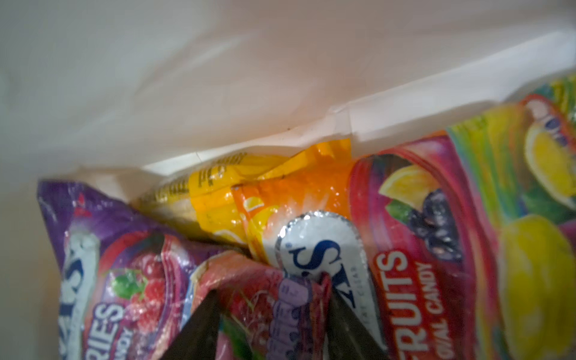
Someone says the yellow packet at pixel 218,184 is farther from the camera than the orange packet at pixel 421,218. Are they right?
yes
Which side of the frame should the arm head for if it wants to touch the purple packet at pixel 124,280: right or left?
left
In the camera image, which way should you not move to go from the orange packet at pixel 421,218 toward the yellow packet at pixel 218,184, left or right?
right
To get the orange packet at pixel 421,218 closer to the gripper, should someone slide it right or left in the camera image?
left
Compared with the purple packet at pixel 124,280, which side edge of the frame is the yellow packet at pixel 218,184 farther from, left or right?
left
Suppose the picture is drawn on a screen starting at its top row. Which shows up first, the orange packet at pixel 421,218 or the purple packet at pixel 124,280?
the orange packet
